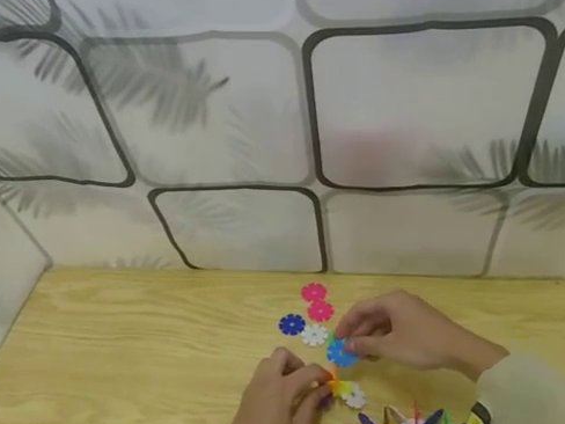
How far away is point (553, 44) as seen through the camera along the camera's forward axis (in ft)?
1.41

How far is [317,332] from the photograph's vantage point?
65.8cm

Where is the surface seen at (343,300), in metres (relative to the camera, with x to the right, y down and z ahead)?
(0.076, 0.122, 0.689)

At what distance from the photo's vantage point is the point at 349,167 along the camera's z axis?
557mm

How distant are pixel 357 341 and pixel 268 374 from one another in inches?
3.83

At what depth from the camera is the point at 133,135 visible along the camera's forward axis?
0.55m

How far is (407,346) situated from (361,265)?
0.597 feet

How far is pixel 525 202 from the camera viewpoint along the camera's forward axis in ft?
1.87

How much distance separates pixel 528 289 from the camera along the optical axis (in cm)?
68.4

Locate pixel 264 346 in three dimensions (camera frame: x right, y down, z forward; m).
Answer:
(-0.021, 0.176, 0.652)

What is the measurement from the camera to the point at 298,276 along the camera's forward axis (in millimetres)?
722

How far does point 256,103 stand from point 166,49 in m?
0.09

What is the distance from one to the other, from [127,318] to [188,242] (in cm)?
13.8

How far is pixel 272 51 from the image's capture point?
45.6 cm

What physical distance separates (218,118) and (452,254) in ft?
1.07

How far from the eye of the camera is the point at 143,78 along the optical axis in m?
0.49

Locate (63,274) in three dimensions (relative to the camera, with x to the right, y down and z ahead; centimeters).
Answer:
(-30.4, 9.7, 77.2)
